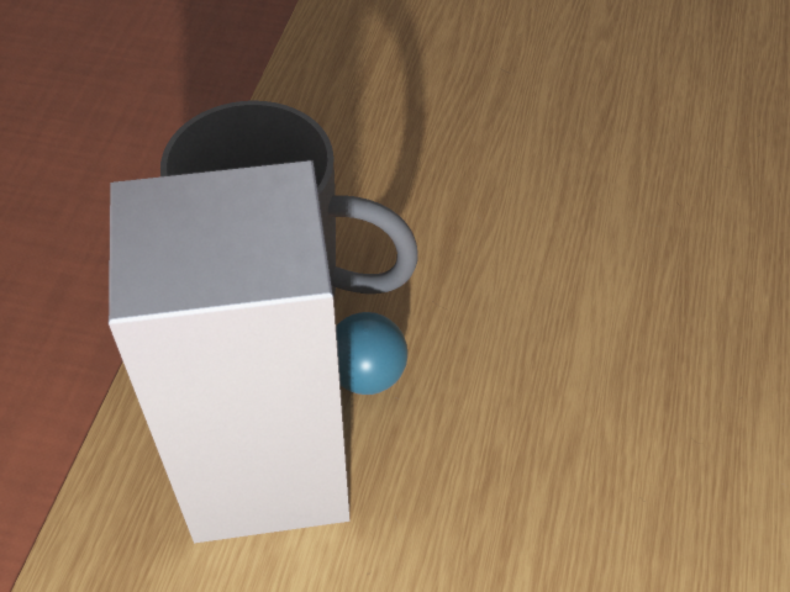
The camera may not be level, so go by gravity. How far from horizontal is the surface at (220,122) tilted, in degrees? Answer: 89
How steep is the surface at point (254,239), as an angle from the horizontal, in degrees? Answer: 0
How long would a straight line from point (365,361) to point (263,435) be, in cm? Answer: 9.6
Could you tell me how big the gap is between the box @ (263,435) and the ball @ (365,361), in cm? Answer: 0.5
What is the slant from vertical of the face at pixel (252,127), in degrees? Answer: 1
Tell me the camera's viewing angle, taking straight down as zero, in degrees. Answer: 36
